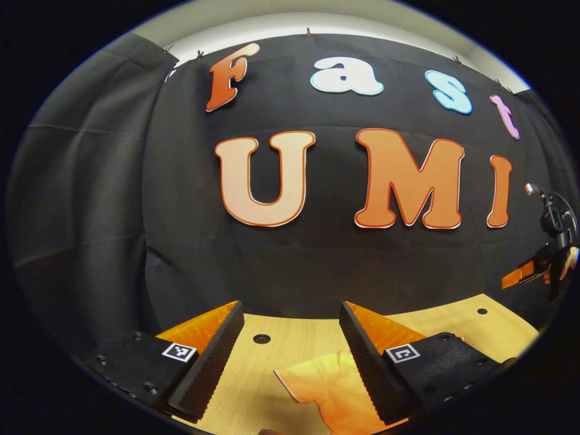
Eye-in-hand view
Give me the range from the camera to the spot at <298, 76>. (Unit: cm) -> 48.2 centimeters.
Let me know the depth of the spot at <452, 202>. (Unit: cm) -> 41.0 centimeters.
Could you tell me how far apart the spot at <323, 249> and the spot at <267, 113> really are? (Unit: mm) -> 522 millimeters.
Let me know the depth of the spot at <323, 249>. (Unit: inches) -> 22.6 inches.
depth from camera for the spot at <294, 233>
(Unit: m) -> 0.587 meters.
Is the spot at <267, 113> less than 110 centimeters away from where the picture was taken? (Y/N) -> Y.
